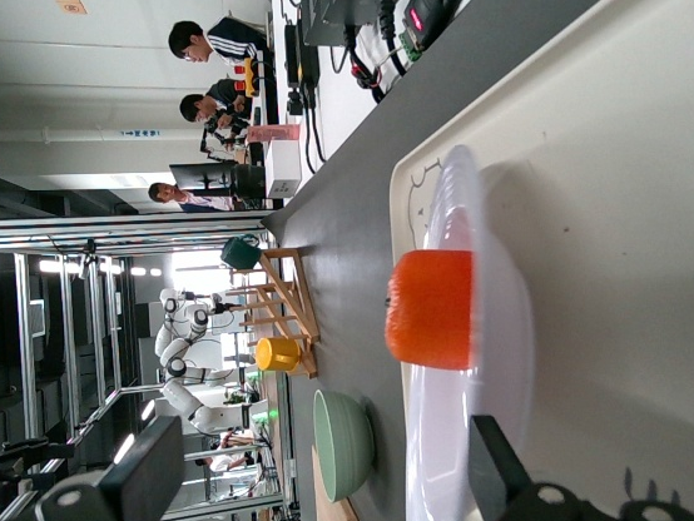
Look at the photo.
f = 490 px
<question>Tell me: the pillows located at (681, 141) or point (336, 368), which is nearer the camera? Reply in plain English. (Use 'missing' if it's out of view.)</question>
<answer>missing</answer>
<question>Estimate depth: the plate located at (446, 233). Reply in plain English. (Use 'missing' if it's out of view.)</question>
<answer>Its depth is about 10.9 in.</answer>
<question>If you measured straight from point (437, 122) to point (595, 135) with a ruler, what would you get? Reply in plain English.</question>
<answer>The distance is about 6.7 in.</answer>
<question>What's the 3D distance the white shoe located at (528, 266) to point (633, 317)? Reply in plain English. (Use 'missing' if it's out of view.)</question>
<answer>missing</answer>
